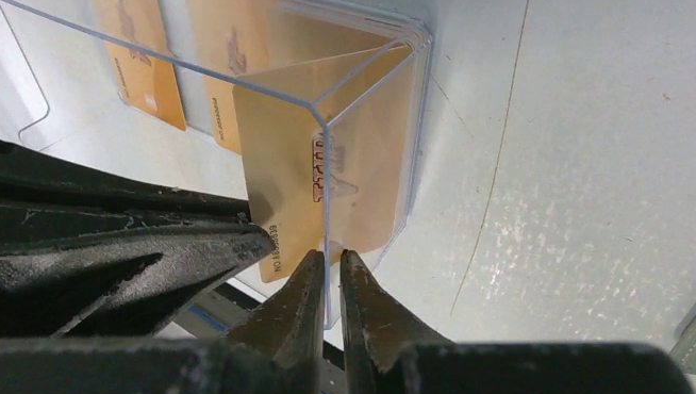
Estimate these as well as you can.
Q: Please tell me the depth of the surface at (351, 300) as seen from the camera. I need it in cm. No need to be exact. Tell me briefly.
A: Around 10 cm.
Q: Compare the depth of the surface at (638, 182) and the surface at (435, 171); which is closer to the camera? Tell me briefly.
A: The surface at (638, 182), I think.
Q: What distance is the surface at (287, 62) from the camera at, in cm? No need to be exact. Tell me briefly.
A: Roughly 18 cm.
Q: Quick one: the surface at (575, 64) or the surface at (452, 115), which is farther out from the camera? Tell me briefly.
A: The surface at (452, 115) is farther.
